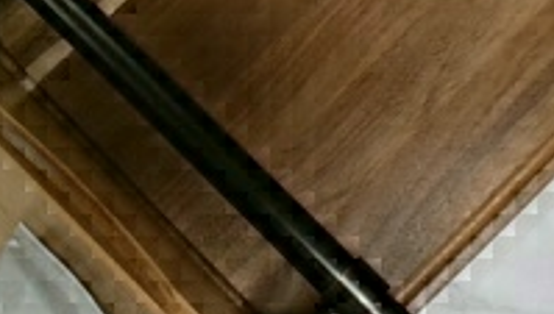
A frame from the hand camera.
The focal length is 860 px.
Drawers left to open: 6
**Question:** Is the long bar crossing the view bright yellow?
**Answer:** No, it's black.

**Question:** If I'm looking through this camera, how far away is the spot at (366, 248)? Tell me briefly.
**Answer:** About 43.7 centimetres from the camera.

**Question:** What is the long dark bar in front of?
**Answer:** A brown wood-grain surface

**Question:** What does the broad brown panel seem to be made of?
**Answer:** It seems to be made of wood, or something with a wood-grain finish.

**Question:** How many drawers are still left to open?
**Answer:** 6 drawers

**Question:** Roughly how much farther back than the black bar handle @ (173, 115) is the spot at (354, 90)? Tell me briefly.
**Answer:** Roughly 6.7 centimetres.

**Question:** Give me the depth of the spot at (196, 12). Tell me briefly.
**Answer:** Around 45.4 centimetres.

